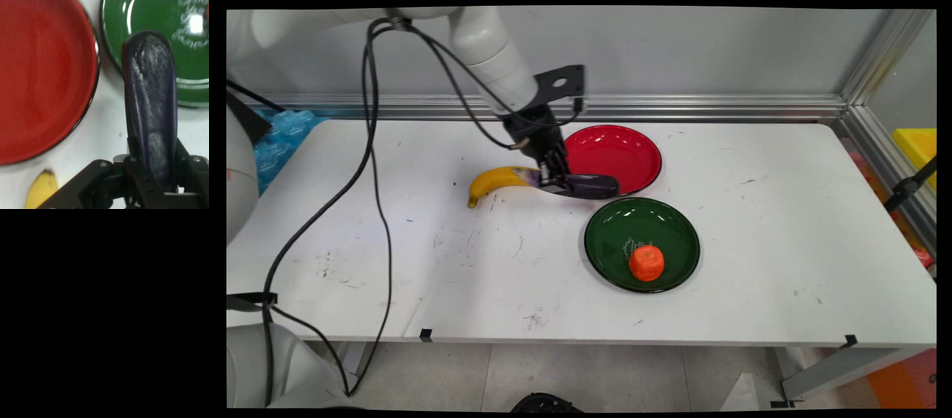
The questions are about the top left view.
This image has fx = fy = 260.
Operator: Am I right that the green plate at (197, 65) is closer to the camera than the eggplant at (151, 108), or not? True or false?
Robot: false
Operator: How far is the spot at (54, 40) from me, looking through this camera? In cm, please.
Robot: 31.8
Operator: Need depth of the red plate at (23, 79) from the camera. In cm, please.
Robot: 31.9
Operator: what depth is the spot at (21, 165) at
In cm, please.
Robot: 31.5
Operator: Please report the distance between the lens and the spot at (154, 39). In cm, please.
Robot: 15.8
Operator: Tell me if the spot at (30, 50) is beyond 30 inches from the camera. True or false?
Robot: false
